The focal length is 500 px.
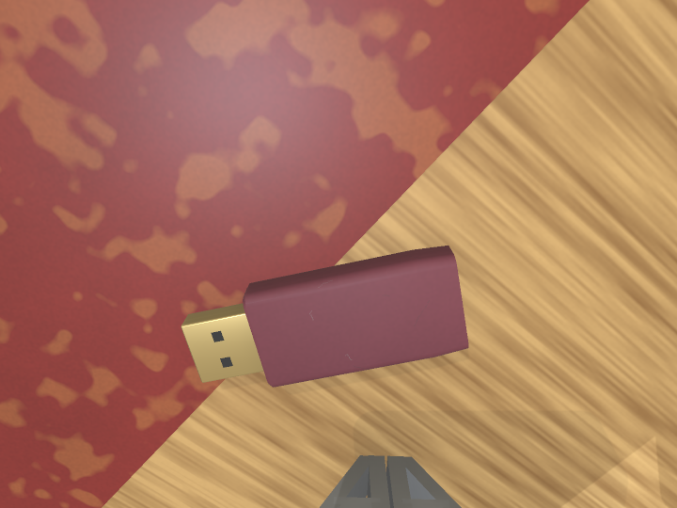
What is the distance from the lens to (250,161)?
0.08m

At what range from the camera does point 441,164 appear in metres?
0.08

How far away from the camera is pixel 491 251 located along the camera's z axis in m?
0.09

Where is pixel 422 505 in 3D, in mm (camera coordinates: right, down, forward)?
(15, 44, 87)

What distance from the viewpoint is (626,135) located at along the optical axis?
0.264 ft

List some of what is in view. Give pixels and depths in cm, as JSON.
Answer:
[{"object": "plug", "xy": [335, 320], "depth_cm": 8.4}]

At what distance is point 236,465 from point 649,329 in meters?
0.09

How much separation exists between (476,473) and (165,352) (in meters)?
0.07

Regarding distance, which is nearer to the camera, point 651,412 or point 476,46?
point 476,46

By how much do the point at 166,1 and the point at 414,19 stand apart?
0.04 metres

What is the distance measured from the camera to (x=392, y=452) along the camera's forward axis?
103mm

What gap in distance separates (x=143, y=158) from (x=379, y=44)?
0.137ft

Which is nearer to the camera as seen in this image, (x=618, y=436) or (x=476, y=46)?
(x=476, y=46)

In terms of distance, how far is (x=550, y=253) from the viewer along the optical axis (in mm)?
88

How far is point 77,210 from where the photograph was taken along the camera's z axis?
0.09 m

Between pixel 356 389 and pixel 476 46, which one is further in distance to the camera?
pixel 356 389

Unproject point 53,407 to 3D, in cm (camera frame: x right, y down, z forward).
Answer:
(-5.6, 3.0, 9.9)

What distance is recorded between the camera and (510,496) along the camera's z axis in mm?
107
